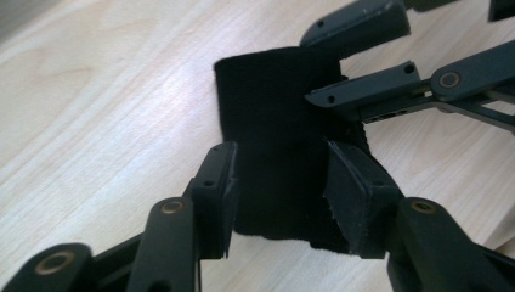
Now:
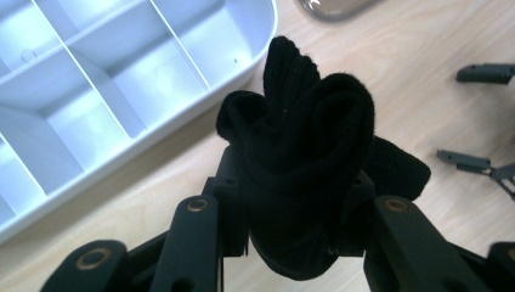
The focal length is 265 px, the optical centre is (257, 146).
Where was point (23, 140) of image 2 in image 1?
out of view
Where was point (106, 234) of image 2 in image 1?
out of view
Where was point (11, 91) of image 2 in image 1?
out of view
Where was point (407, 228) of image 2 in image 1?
on the gripper
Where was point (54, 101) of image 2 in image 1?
out of view
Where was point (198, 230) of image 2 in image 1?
on the gripper
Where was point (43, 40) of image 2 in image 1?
out of view
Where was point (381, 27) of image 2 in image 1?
out of view
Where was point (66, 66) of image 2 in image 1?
out of view
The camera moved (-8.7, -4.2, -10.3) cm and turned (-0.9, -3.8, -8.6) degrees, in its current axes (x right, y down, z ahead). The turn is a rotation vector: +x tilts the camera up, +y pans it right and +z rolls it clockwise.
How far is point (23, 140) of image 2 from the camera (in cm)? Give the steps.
In image 1: out of view, so can't triangulate
Estimated depth ≈ 17.7 cm
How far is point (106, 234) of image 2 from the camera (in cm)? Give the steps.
In image 1: out of view, so can't triangulate
Estimated depth ≈ 22.1 cm
